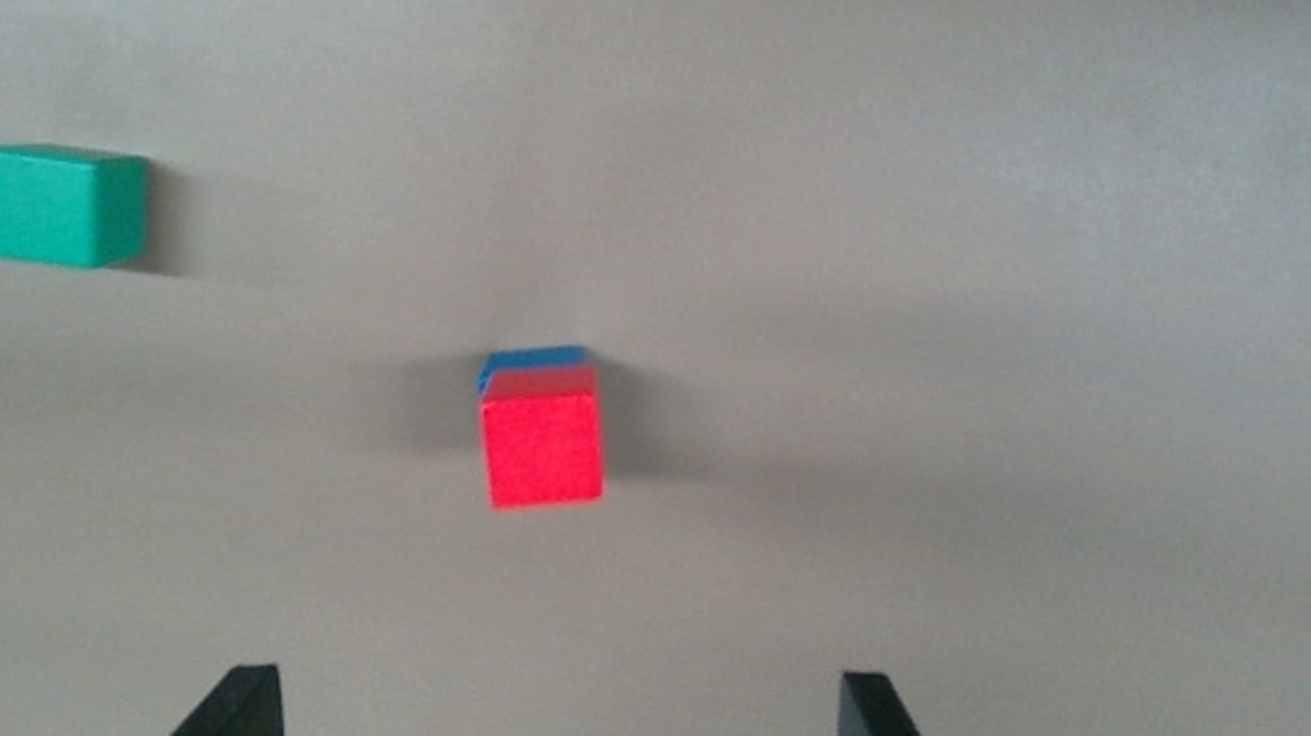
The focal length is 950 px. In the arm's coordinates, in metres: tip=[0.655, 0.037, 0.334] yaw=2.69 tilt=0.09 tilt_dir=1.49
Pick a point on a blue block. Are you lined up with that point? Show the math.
Blue block: pixel (539, 358)
Where the gripper would land: (585, 338)
Error right in the picture ≈ -0.023 m
Error up in the picture ≈ -0.006 m
Picture right, in the arm's axes = (cos(yaw), sin(yaw)) = (cos(2.69), sin(2.69)) = (-0.900, 0.436)
Picture up, in the arm's axes = (-sin(yaw), cos(yaw)) = (-0.436, -0.900)
Move = error right × picture right + error up × picture up = -0.023 × (-0.900, 0.436) + (-0.006) × (-0.436, -0.900) = (0.023, -0.005) m
New position = tip + move = (0.655, 0.037) + (0.023, -0.005) = (0.678, 0.032) m
Length of the move = √(0.023² + (-0.005)²) = 0.024 m
Lined up (within 0.02 m)? 0.024 ≥ 0.02, so no
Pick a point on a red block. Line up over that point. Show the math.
Red block: pixel (539, 409)
Where the gripper would land: (585, 338)
Error right in the picture ≈ -0.019 m
Error up in the picture ≈ -0.011 m
Picture right, in the arm's axes = (cos(yaw), sin(yaw)) = (cos(2.69), sin(2.69)) = (-0.900, 0.436)
Picture up, in the arm's axes = (-sin(yaw), cos(yaw)) = (-0.436, -0.900)
Move = error right × picture right + error up × picture up = -0.019 × (-0.900, 0.436) + (-0.011) × (-0.436, -0.900) = (0.022, 0.002) m
New position = tip + move = (0.655, 0.037) + (0.022, 0.002) = (0.677, 0.039) m
Length of the move = √(0.022² + 0.002²) = 0.022 m
Lined up to begin with (within 0.02 m)? 0.022 ≥ 0.02, so no
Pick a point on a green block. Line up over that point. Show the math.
Green block: pixel (67, 206)
Where the gripper would land: (585, 338)
Error right in the picture ≈ -0.226 m
Error up in the picture ≈ 0.075 m
Picture right, in the arm's axes = (cos(yaw), sin(yaw)) = (cos(2.69), sin(2.69)) = (-0.900, 0.436)
Picture up, in the arm's axes = (-sin(yaw), cos(yaw)) = (-0.436, -0.900)
Move = error right × picture right + error up × picture up = -0.226 × (-0.900, 0.436) + 0.075 × (-0.436, -0.900) = (0.171, -0.166) m
New position = tip + move = (0.655, 0.037) + (0.171, -0.166) = (0.826, -0.129) m
Length of the move = √(0.171² + (-0.166)²) = 0.238 m
Lined up to begin with (within 0.02 m)? 0.238 ≥ 0.02, so no
